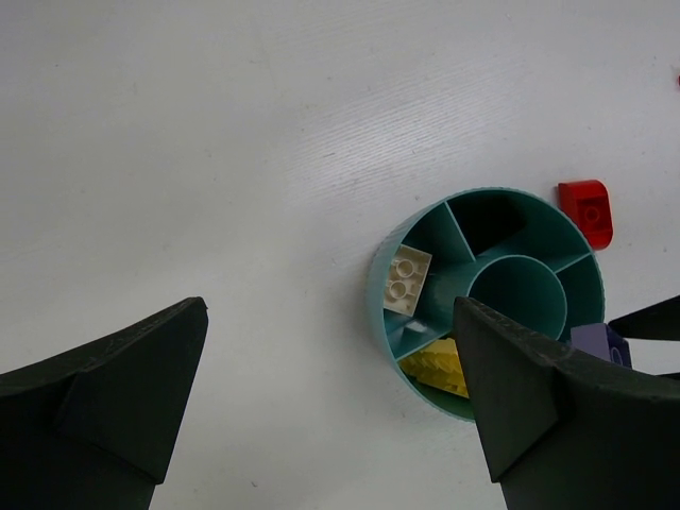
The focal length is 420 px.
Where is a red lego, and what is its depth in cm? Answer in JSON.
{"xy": [584, 199], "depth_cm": 34.5}
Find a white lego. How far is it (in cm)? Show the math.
Pixel: (409, 266)
Opposite edges: (395, 311), (415, 249)
Size in pixels = √((415 − 395)² + (311 − 249)²) = 65 px
True size ≈ 4.8 cm
Depth = focal length × true size ÷ size in pixels = 420 × 4.8 ÷ 65 = 31.0 cm
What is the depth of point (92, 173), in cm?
32.2
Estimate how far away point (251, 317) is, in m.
0.33
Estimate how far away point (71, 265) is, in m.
0.32
